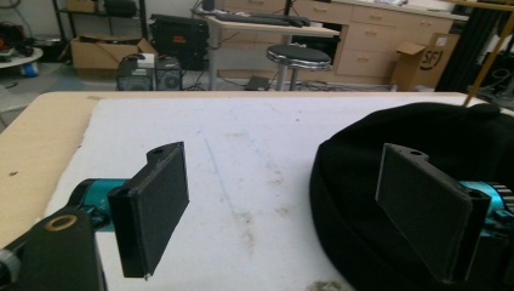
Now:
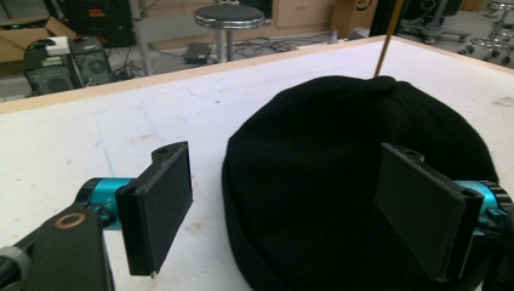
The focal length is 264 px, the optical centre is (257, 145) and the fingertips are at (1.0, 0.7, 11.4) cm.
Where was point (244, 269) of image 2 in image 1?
[331, 251]
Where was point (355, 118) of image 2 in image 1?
[456, 135]
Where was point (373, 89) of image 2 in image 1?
[478, 112]
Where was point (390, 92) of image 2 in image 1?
[495, 116]
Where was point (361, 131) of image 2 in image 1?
[462, 147]
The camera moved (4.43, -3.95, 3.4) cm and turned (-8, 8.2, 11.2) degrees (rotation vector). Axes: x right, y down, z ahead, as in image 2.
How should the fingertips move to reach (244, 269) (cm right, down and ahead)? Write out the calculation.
In image 1: (331, 251)
Lens distortion: small
Corrected for the turn = (331, 251) rotated by (8, -8.2, -11.2) degrees = (304, 196)
Parallax in y = 196 - 269 = -73 px
Pixels from centre = 196 - 145 = 51 px
Depth = (focal length * move down - pixels from centre * move ahead) / parallax = (264 * (-3.95) - 51 * 3.4) / (-73) = (-1042.8 - 173.4) / (-73) = -1216.2 / (-73) = 16.7 cm
Right of the camera = (x - centre x) * depth / focal length = (244 - 257) * 16.7 / 264 = -0.8 cm
Down from the camera = (y - centre y) * depth / focal length = (269 - 145) * 16.7 / 264 = 7.8 cm
Offset = (right, down, depth) - fingertips = (-0.8, 7.8, 16.7) - (1.0, 0.7, 11.4) = (-1.8, 7.1, 5.3) cm
Would the fingertips close on that exact spot? no
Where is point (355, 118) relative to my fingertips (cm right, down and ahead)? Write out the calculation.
In image 1: (456, 135)
Lens distortion: small
Corrected for the turn = (456, 135) rotated by (8, -8.2, -11.2) degrees = (398, 68)
Parallax in y = 68 - 118 = -50 px
Pixels from centre = 68 - 145 = -77 px
Depth = (focal length * move down - pixels from centre * move ahead) / parallax = (264 * (-3.95) - (-77) * 3.4) / (-50) = (-1042.8 - (-261.8)) / (-50) = -781 / (-50) = 15.6 cm
Right of the camera = (x - centre x) * depth / focal length = (355 - 257) * 15.6 / 264 = 5.8 cm
Down from the camera = (y - centre y) * depth / focal length = (118 - 145) * 15.6 / 264 = -1.6 cm
Offset = (right, down, depth) - fingertips = (5.8, -1.6, 15.6) - (1.0, 0.7, 11.4) = (4.8, -2.3, 4.2) cm
Would the fingertips close on that exact spot? no
